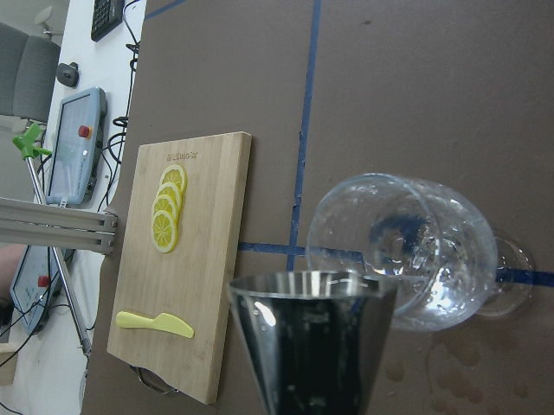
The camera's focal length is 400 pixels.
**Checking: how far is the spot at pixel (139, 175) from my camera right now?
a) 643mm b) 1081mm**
a

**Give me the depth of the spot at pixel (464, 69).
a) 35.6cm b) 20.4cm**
a

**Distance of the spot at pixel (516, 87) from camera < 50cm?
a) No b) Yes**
b

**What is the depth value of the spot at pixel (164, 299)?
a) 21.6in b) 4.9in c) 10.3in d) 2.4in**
a

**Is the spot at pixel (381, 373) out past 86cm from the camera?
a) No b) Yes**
a

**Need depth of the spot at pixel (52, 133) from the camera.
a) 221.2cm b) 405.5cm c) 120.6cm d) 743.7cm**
c

